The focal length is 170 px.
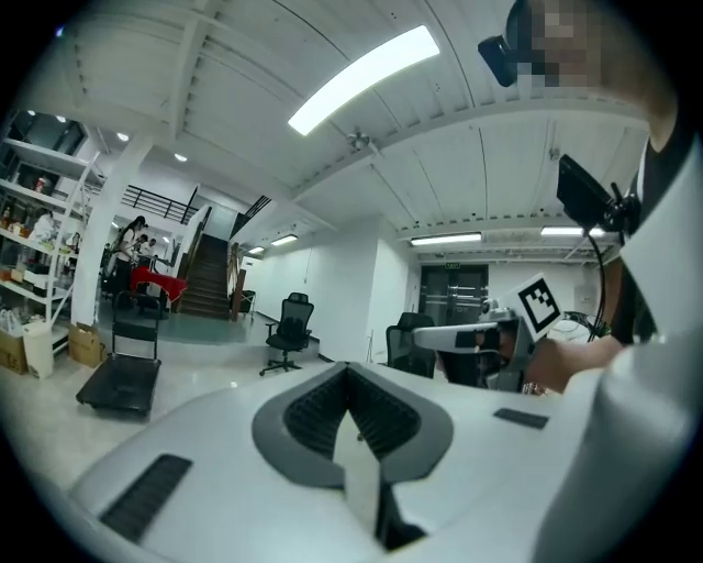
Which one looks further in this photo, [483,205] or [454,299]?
[454,299]

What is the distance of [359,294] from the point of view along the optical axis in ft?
9.27

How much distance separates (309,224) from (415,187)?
258.4cm

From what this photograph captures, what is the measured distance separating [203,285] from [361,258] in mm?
4278

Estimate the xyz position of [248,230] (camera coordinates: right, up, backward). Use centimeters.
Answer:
(-288.2, 146.4, -423.8)

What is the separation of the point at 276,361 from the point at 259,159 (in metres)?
2.99

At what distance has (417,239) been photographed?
8.943 ft

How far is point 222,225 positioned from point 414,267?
8.73 m

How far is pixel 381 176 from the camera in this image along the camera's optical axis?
6.536ft

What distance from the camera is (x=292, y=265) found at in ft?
14.71

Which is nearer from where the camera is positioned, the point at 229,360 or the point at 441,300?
the point at 229,360

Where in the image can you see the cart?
(115, 384)

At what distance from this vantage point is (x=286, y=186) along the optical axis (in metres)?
2.43

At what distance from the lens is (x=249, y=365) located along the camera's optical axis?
2084 millimetres

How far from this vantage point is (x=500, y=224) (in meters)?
2.15

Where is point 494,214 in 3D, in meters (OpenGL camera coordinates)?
(2.411, 1.101, -2.124)

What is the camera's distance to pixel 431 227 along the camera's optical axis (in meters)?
2.97

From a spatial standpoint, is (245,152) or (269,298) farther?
(269,298)
